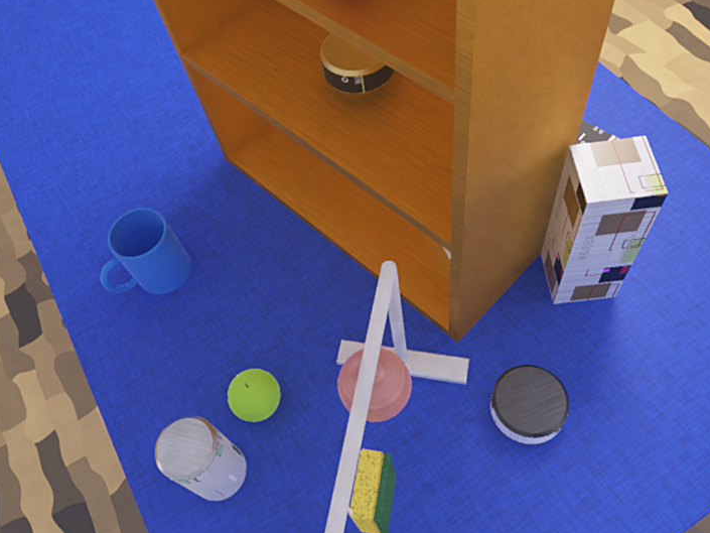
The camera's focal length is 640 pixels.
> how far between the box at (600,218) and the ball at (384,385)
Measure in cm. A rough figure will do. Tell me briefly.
The distance is about 29 cm.
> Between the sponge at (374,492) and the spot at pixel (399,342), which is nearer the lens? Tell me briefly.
That's the sponge at (374,492).
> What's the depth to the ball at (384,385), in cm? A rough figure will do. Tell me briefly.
I'd say 55 cm.
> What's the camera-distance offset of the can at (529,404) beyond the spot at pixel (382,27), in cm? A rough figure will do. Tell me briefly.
24 cm farther.
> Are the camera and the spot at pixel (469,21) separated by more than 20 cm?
yep
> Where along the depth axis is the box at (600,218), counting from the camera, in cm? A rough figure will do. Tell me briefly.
65 cm.
